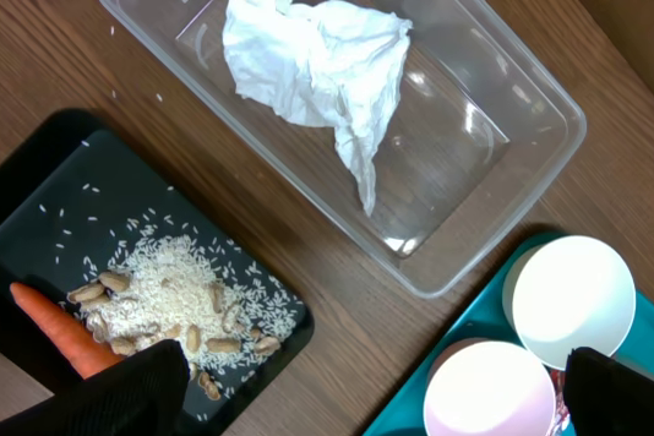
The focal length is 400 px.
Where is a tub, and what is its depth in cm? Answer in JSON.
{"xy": [486, 140], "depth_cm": 38.6}
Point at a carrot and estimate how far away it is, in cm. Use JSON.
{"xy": [55, 333], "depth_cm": 32.9}
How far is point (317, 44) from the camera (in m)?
0.341
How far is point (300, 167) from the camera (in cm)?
36.7
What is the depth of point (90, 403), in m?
0.065
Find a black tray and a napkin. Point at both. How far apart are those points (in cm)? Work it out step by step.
Black tray: at (45, 221), depth ≈ 34.2 cm
Napkin: at (321, 61), depth ≈ 34.2 cm
Offset across the image ≈ 27.7 cm
Depth offset = 34.2 - 34.2 = 0.0 cm
Straight-line distance = √(offset across the image² + depth offset²) = √(27.7² + 0.0²) = 27.7 cm
